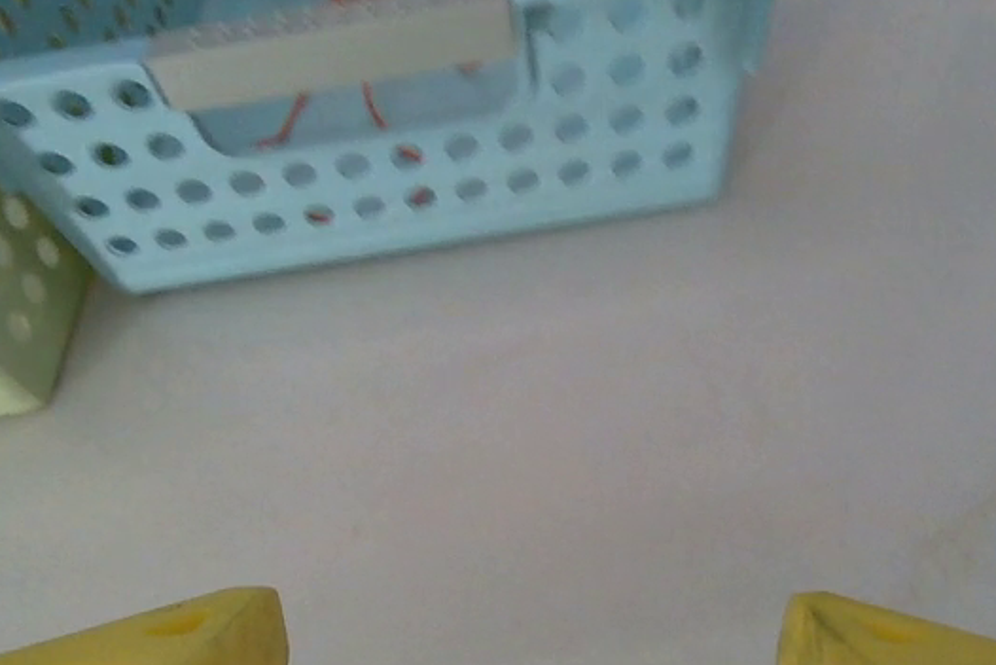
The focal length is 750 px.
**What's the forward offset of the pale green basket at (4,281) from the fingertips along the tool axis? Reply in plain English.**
It's 0.118 m.

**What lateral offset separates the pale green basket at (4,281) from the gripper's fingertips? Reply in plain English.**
Roughly 0.142 m to the left.

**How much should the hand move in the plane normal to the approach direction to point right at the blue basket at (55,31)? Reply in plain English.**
You'd move 0.145 m to the left and 0.061 m up.

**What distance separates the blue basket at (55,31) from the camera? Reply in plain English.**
Depth: 0.224 m.

